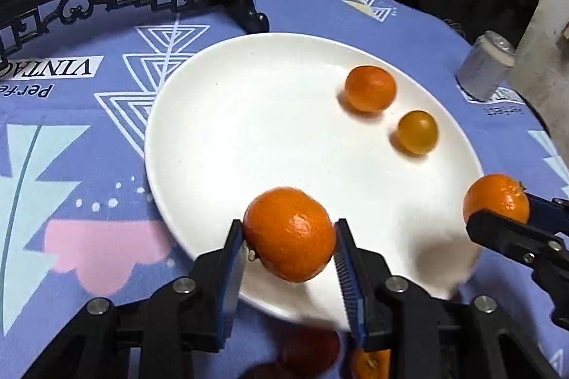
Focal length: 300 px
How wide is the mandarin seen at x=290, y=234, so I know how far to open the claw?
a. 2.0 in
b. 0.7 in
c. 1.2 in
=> c. 1.2 in
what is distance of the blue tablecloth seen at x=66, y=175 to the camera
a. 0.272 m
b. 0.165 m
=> b. 0.165 m
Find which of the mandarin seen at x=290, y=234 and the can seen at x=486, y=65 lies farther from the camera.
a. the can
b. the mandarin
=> a. the can
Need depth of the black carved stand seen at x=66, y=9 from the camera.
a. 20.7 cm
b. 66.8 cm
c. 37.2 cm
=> a. 20.7 cm
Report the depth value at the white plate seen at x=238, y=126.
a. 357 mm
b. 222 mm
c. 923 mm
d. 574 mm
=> b. 222 mm
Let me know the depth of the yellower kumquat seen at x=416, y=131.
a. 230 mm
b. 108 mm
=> a. 230 mm
